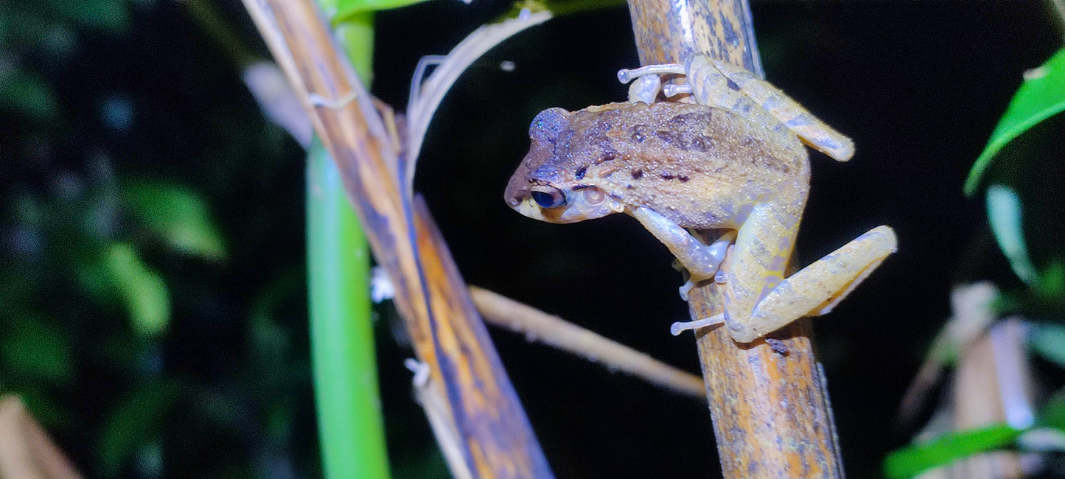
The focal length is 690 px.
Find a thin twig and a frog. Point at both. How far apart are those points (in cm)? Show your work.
Thin twig: pixel (583, 342), depth ≈ 10.0 cm
Frog: pixel (702, 186), depth ≈ 8.8 cm
Difference across the image ≈ 2.6 cm
Depth difference = 10.0 - 8.8 = 1.2 cm
Straight-line distance = √(difference across the image² + depth difference²) = √(2.6² + 1.2²) = 2.9 cm
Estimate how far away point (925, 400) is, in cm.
13.4
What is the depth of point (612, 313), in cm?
13.9
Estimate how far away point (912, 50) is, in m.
0.12
